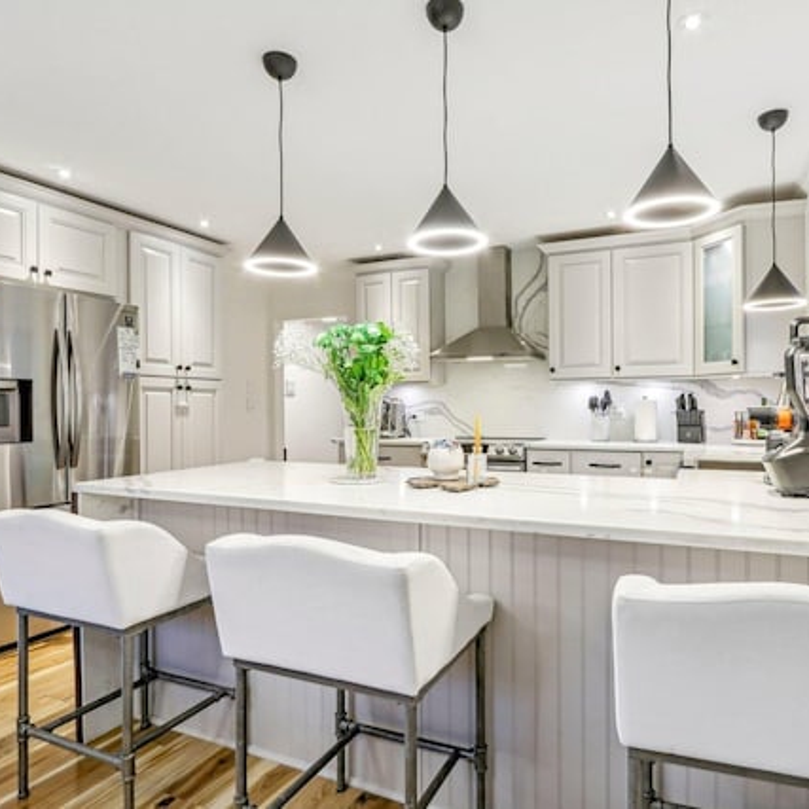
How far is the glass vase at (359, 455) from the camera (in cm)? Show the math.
Endpoints: (363, 427), (361, 480)
Real size: about 18.9 cm
Size in pixels = sqrt((363 - 361)^2 + (480 - 427)^2) = 53 px
Focal length: about 600 px
Distance from the camera = focal length * real size / size in pixels = 600 * 18.9 / 53 = 214.0 cm
